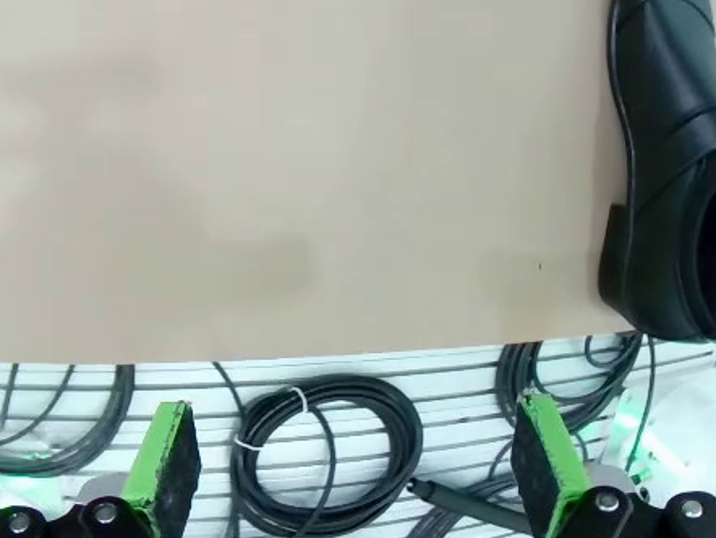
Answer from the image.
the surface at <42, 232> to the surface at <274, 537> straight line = 15.2 inches
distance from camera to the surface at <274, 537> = 20.5 inches
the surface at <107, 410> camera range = 17.5 inches
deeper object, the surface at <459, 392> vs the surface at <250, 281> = The surface at <459, 392>
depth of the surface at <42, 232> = 10.6 inches
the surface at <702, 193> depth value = 11.0 inches
